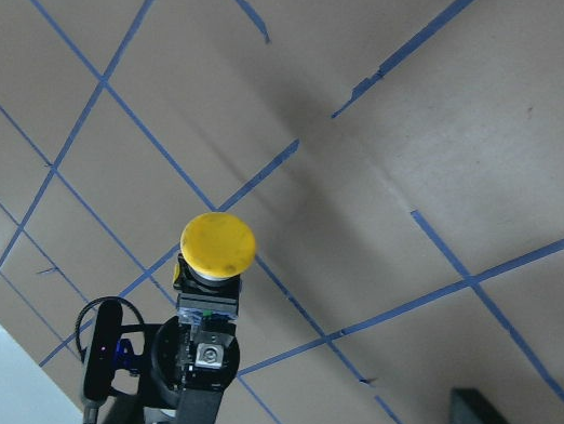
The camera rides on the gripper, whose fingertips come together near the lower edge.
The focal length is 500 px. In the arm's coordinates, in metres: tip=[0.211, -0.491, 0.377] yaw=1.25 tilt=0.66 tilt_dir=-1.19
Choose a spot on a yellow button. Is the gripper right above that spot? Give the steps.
Yellow button: pixel (217, 242)
Where the gripper would land: (488, 101)
Gap right in the picture ≈ -0.188 m
Gap up in the picture ≈ -0.112 m
Picture right, in the arm's axes = (cos(yaw), sin(yaw)) = (cos(1.25), sin(1.25)) = (0.315, 0.949)
Picture up, in the arm's axes = (-sin(yaw), cos(yaw)) = (-0.949, 0.315)
Move = gap right * picture right + gap up * picture up = -0.188 * (0.315, 0.949) + (-0.112) * (-0.949, 0.315) = (0.047, -0.214) m
Goal = tip + move = (0.211, -0.491) + (0.047, -0.214) = (0.258, -0.705) m
Distance to move = sqrt(0.047^2 + (-0.214)^2) = 0.219 m
Lined up (within 0.02 m)? 0.219 >= 0.02, so no
